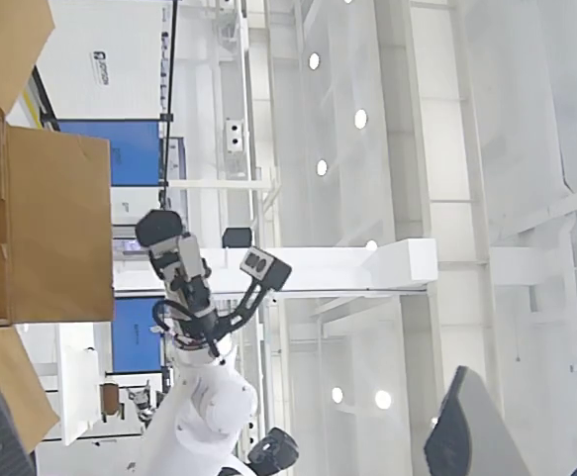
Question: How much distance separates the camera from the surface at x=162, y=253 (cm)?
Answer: 52.3 cm

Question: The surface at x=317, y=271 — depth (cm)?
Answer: 558.1 cm

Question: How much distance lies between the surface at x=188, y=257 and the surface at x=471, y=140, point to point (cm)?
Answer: 582.7 cm

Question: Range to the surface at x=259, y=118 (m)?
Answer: 7.072 m

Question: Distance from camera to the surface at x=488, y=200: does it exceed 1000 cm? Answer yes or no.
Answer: no

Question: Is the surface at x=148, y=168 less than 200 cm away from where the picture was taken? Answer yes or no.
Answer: no

